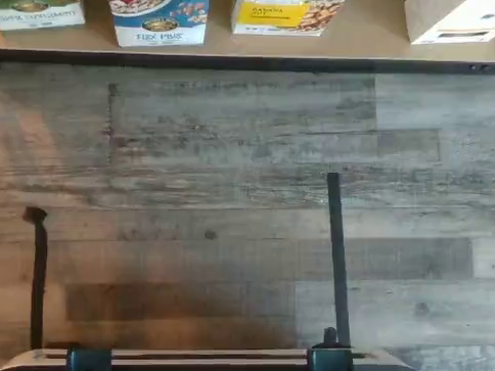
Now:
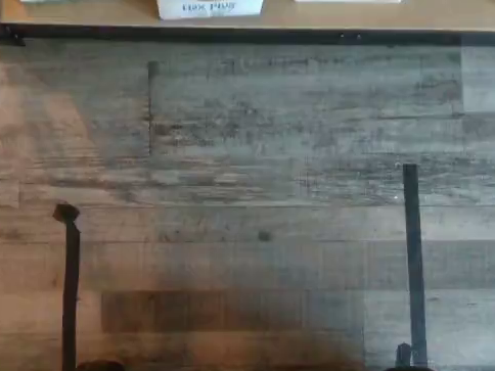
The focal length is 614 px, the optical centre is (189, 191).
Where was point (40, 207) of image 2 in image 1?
[12, 210]
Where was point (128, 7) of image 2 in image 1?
[92, 36]
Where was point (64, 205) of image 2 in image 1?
[34, 208]
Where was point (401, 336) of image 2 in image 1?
[327, 321]
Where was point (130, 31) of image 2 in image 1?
[93, 56]
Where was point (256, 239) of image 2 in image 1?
[203, 237]
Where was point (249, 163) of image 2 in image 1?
[196, 171]
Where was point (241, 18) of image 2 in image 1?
[187, 47]
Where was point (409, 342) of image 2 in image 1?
[334, 326]
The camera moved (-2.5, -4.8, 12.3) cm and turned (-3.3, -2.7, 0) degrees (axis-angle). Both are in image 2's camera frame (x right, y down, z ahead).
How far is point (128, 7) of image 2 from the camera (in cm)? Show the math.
In image 1: (92, 36)
Lens distortion: small
With the camera's turn undone = (92, 36) rotated by (3.3, 2.7, 0) degrees = (120, -1)
Shift in x = 120 - 128 = -8 px, too small to triangulate
Depth by eye: about 77.0 cm
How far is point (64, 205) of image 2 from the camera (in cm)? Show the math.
In image 1: (34, 208)
Lens distortion: small
With the camera's turn undone = (34, 208) rotated by (3.3, 2.7, 0) degrees = (64, 173)
Shift in y = 173 - 205 = -32 px
Pixels from centre = 173 - 191 = -18 px
Depth = (focal length * move down - pixels from centre * move ahead) / shift = (614 * (-4.8) - (-18) * 12.3) / (-32) = (-2947.2 - (-221.4)) / (-32) = -2725.8 / (-32) = 85.2 cm
